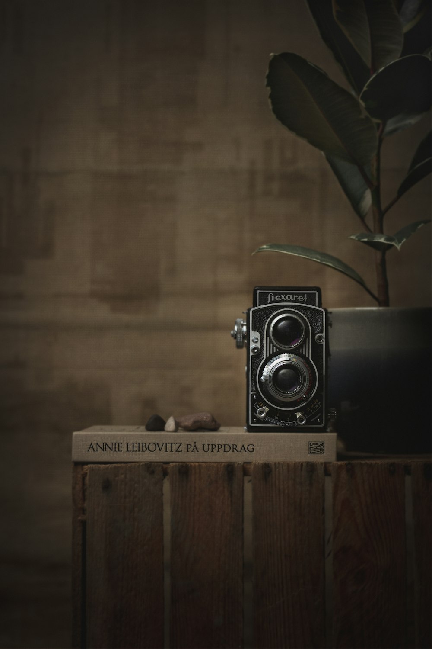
Input: How far does the rubber plant leaf at x=315, y=258 lie from the point of view of this shot? Roughly is fine.
Output: 778mm
Input: Along the viewing direction, how far away is the vintage twin lens reflex camera at x=284, y=359? Roughly is fine.
Output: 727mm
Input: Depth of the book at x=198, y=445 from the viewer? Roughly is fine.
Output: 712mm
Input: Along the viewing direction, how far away is the camera bottom taking lens at x=286, y=377? Roughly is fine.
Output: 726mm
Input: How far is it from the vintage twin lens reflex camera at x=284, y=359 over to the book at x=198, y=445? Roughly is fine.
Output: 115mm
Input: how far between the rubber plant leaf at x=315, y=258 and the camera bottom taking lens at x=286, y=377
Roughly is fine.
Output: 134mm
Input: Is pixel x=307, y=71 less than 560mm away from where the picture was taken? (yes/no)
Output: no
Input: Out of pixel x=420, y=472 and pixel x=57, y=149, which one is the farther away?
Output: pixel x=57, y=149
